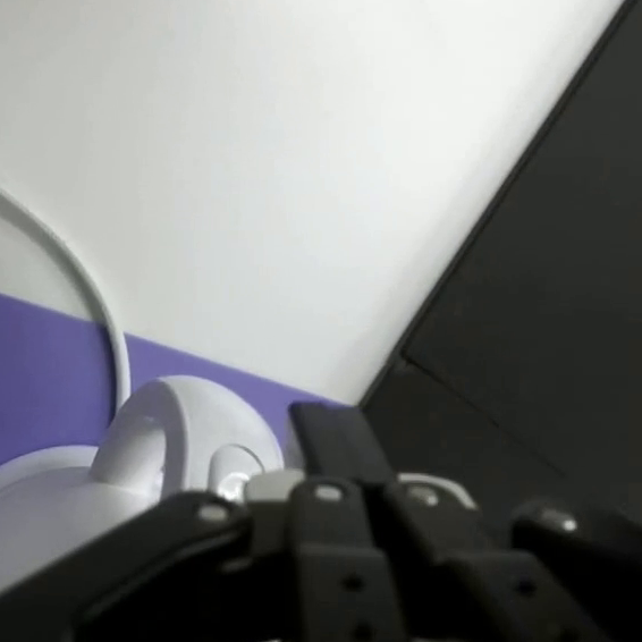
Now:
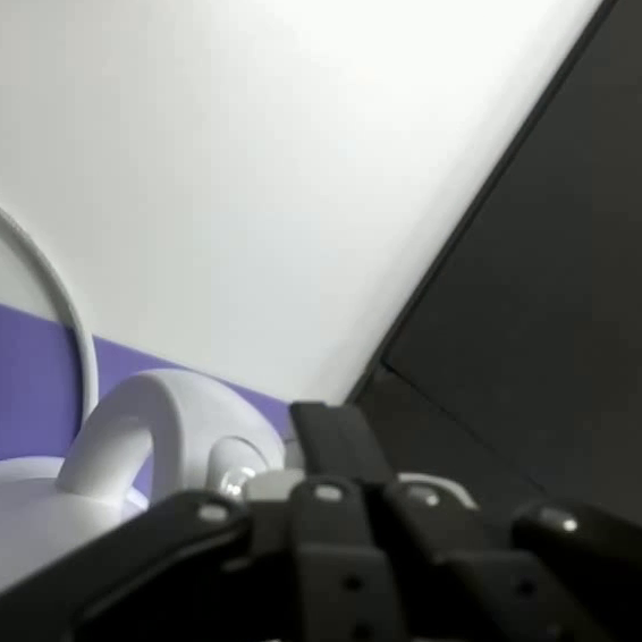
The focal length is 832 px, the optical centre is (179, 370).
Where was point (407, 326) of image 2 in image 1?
[428, 318]
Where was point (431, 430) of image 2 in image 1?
[452, 418]
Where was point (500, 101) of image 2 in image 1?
[523, 96]
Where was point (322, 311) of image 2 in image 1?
[344, 305]
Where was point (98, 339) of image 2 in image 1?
[129, 336]
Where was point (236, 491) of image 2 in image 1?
[235, 493]
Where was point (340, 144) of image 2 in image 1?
[361, 145]
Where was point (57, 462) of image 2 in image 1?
[92, 452]
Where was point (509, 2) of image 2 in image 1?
out of view
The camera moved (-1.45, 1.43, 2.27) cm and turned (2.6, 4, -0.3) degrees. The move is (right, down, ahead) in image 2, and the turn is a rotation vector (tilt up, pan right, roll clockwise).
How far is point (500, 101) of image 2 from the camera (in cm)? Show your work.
Same point in image 1: (523, 96)
Lens distortion: small
Without the rotation = (523, 96) rotated by (-2.6, -4, 0.3) degrees = (454, 145)
Parallax in x = 454 - 500 = -46 px
Pixels from centre = 454 - 179 = 275 px
Depth = (focal length * move right - pixels from centre * move ahead) / parallax = (832 * (-1.45) - 275 * 2.27) / (-46) = (-1206.4 - 624.25) / (-46) = -1830.65 / (-46) = 39.8 cm
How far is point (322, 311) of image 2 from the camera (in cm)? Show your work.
Same point in image 1: (344, 305)
Lens distortion: small
Without the rotation = (344, 305) rotated by (-2.6, -4, 0.3) degrees = (284, 344)
Parallax in x = 284 - 322 = -38 px
Pixels from centre = 284 - 179 = 105 px
Depth = (focal length * move right - pixels from centre * move ahead) / parallax = (832 * (-1.45) - 105 * 2.27) / (-38) = (-1206.4 - 238.35) / (-38) = -1444.75 / (-38) = 38.0 cm
